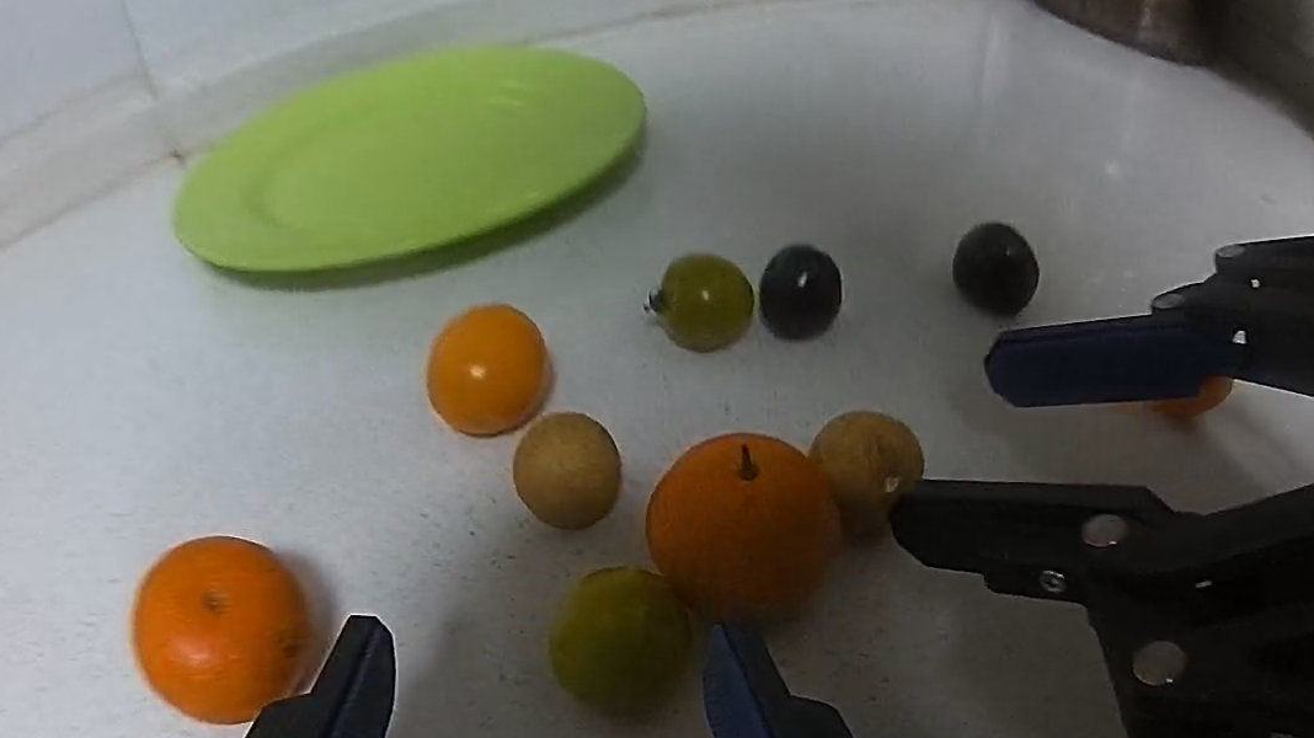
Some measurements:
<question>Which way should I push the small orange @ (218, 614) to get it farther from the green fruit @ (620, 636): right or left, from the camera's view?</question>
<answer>Left</answer>
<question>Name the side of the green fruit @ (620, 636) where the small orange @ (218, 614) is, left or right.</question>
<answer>Left</answer>
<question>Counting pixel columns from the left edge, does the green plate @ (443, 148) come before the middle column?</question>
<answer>Yes</answer>
